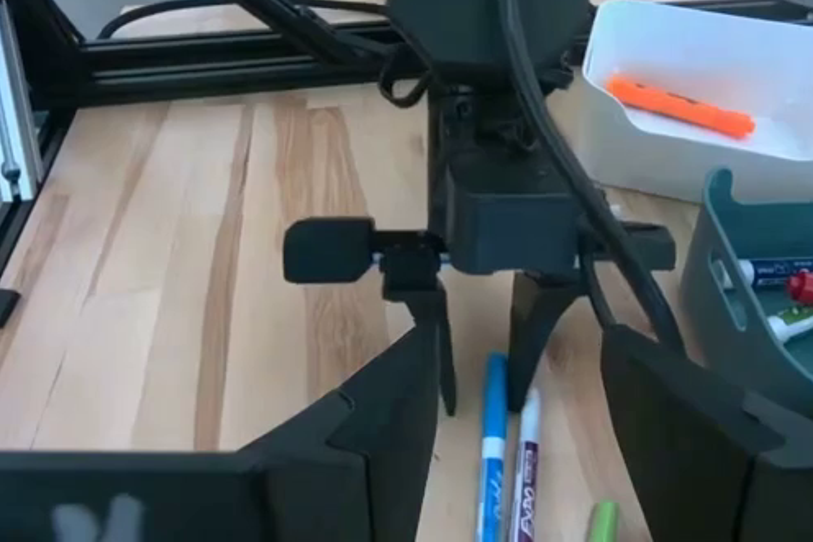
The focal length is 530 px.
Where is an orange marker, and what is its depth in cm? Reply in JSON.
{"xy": [684, 105], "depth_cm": 43.4}
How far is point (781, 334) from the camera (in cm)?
30.3
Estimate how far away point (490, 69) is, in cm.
17.9
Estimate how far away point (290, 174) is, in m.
0.390
